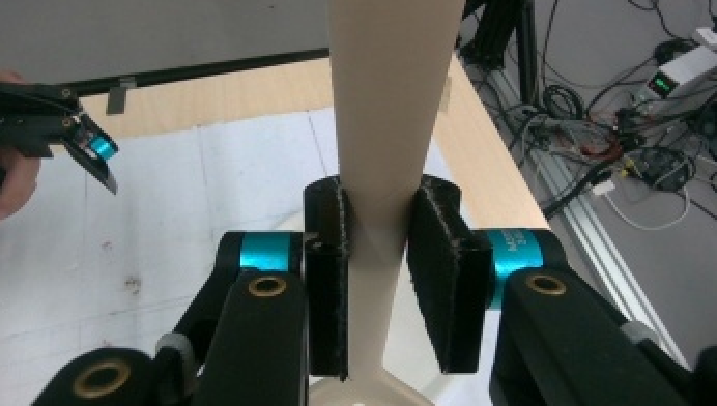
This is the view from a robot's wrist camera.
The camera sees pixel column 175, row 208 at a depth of 0.451 m.
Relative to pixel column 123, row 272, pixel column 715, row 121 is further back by 0.952 m.
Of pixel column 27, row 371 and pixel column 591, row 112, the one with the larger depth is pixel column 591, row 112.
